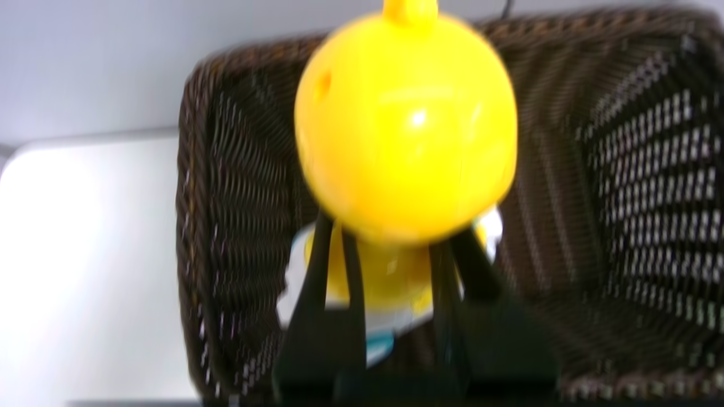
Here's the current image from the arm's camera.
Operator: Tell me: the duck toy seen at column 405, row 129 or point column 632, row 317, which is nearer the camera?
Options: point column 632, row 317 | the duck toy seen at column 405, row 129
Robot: the duck toy seen at column 405, row 129
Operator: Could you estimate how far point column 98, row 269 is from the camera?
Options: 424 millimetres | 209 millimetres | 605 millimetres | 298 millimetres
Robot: 298 millimetres
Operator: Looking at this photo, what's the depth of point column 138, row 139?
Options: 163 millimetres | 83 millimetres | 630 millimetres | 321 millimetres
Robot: 321 millimetres
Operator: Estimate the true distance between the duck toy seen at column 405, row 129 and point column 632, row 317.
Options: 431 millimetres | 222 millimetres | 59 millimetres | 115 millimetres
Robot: 222 millimetres
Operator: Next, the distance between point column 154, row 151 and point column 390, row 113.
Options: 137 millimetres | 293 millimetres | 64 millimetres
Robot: 293 millimetres
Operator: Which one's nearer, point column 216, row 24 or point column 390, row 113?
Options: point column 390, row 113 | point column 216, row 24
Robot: point column 390, row 113
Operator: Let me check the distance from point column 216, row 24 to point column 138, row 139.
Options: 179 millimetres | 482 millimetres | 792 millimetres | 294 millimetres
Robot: 179 millimetres
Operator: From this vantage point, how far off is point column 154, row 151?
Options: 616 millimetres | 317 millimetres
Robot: 317 millimetres
